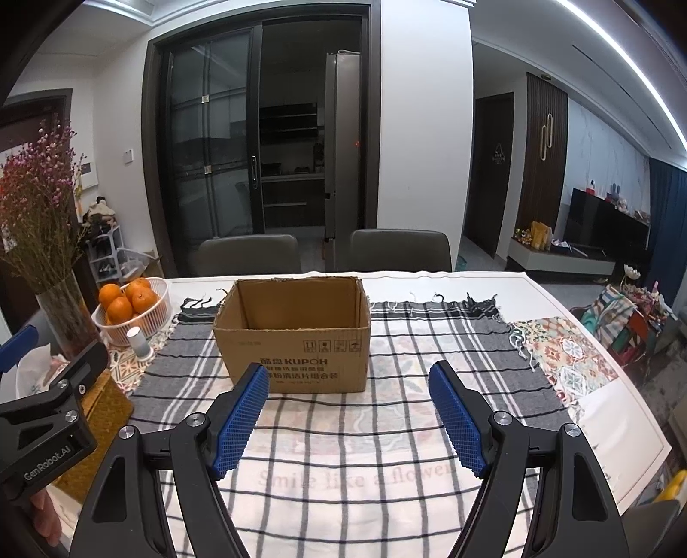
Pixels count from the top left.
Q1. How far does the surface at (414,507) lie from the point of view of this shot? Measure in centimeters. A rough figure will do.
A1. 26 centimetres

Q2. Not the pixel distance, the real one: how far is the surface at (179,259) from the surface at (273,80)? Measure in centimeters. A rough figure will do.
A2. 275 centimetres

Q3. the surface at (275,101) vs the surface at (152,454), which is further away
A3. The surface at (275,101)

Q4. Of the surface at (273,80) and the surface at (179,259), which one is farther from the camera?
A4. The surface at (273,80)

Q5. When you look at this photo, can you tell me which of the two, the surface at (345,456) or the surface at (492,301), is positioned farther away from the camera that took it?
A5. The surface at (492,301)

